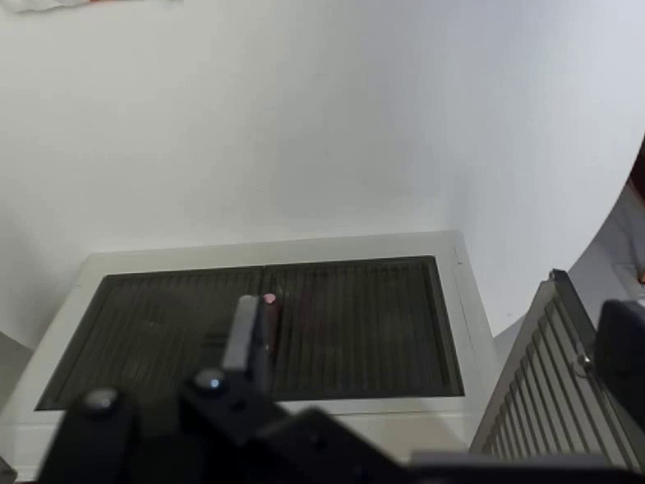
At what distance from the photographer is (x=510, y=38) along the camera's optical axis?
0.600m

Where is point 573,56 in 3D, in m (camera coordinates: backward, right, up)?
(-0.608, 0.251, 0.185)

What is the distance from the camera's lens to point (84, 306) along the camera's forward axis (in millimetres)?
693

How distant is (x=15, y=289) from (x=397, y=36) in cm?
60.8

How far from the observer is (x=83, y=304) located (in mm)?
700

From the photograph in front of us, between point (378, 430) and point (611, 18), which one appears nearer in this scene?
point (378, 430)

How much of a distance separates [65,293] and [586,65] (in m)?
0.702

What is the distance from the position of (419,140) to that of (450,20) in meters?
0.132

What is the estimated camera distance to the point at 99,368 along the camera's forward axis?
60.7 cm

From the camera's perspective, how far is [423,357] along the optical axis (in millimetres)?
567

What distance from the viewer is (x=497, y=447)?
422 mm

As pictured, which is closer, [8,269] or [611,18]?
[611,18]

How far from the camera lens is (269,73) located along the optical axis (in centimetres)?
63.4

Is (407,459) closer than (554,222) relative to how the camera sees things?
Yes

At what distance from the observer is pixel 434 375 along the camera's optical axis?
1.789ft

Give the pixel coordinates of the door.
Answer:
(545, 382)

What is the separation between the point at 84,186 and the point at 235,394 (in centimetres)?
68.2

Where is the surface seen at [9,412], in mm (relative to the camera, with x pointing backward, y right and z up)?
(-565, -297, -161)
